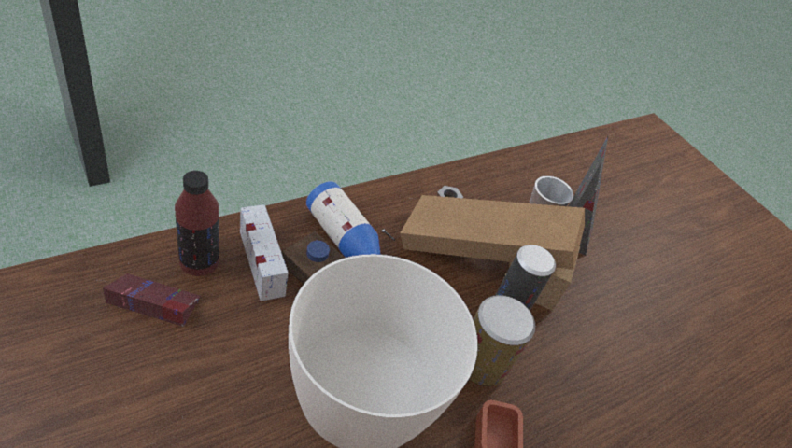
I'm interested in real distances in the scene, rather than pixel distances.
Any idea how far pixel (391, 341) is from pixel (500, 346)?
Roughly 16 centimeters
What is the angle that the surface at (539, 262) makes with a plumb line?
Roughly 90 degrees
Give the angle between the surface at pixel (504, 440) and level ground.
Roughly 0 degrees
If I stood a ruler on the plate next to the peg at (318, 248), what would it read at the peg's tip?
Roughly 1 centimeter
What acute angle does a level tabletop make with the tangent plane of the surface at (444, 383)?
Roughly 79 degrees
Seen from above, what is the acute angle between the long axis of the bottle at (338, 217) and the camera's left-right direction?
Roughly 55 degrees
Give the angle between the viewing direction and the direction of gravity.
Roughly 45 degrees
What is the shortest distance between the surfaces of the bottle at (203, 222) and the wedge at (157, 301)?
Roughly 3 centimeters
